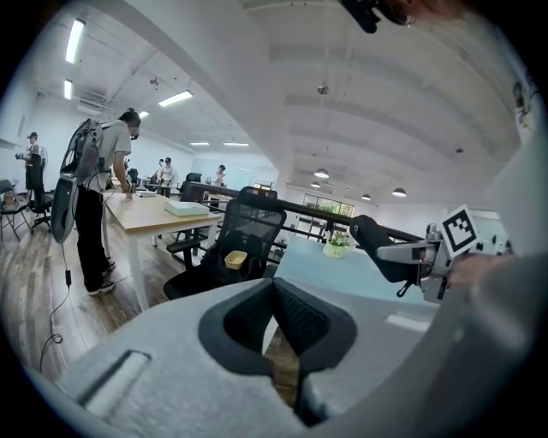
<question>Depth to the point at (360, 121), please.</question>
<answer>254.7 centimetres</answer>
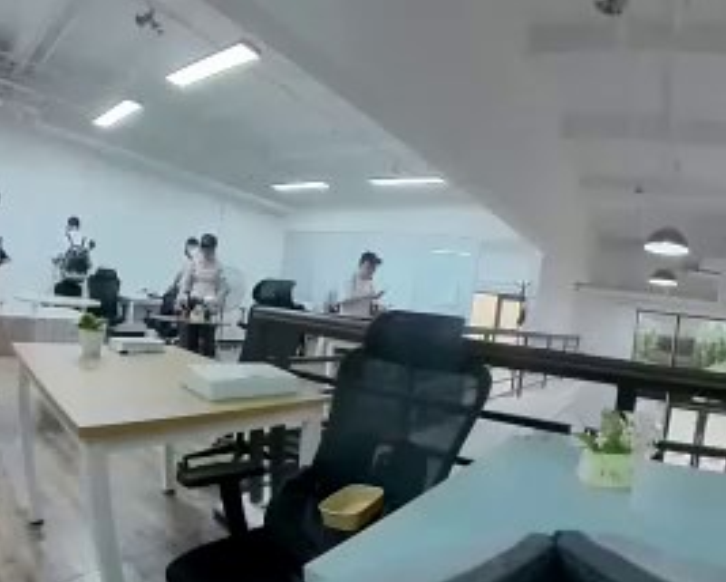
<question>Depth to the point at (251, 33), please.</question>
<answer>175.0 centimetres</answer>
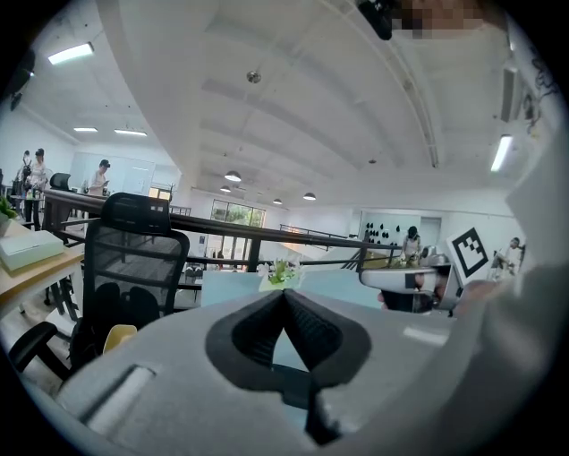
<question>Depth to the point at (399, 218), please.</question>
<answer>461.6 centimetres</answer>
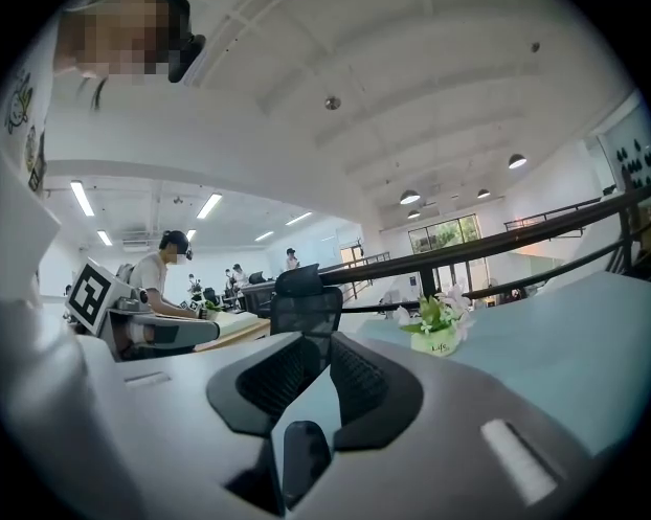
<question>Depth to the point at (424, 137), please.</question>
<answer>273.8 centimetres</answer>
